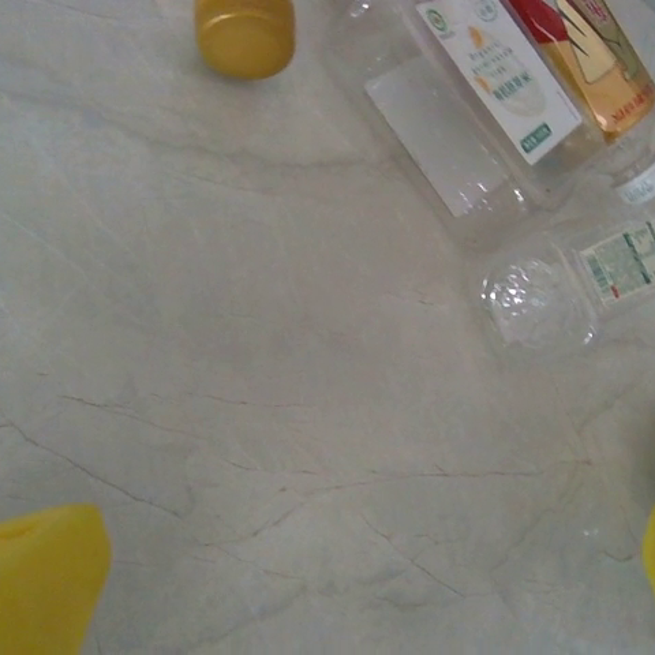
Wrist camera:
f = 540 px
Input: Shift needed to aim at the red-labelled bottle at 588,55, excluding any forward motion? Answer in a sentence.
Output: The planar move that aligns the end effector with the red-labelled bottle at 588,55 is 116 mm right and 79 mm up.
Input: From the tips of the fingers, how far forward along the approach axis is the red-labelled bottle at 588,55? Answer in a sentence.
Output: Depth-wise, along the approach, the red-labelled bottle at 588,55 lies in front of the fingers by 248 mm.
